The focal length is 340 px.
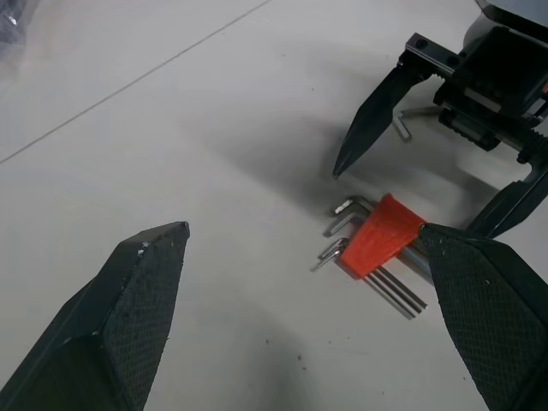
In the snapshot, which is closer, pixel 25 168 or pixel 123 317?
pixel 123 317

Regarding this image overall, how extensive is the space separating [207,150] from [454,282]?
16.3 cm

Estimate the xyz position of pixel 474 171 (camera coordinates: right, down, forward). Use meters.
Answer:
(0.123, -0.022, 0.204)

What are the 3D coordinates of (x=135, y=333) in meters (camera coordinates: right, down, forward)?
(-0.027, 0.025, 0.066)

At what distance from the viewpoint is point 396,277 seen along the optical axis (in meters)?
0.164

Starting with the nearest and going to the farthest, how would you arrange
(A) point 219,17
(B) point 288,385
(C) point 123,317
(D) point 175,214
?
(C) point 123,317, (B) point 288,385, (D) point 175,214, (A) point 219,17

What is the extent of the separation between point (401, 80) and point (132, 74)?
19.9 cm

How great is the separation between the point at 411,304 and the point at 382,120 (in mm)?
105

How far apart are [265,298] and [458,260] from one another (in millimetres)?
92

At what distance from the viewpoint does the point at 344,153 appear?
19.2cm

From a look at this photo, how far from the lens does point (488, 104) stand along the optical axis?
157 mm

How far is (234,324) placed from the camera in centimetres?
14.6

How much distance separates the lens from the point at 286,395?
13.1cm

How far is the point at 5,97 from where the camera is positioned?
24.2 cm

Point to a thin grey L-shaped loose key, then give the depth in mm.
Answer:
(402,127), 226 mm

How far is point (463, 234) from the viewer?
8.7cm

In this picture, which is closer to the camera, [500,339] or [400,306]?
[500,339]

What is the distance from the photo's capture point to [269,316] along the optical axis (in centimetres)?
15.0
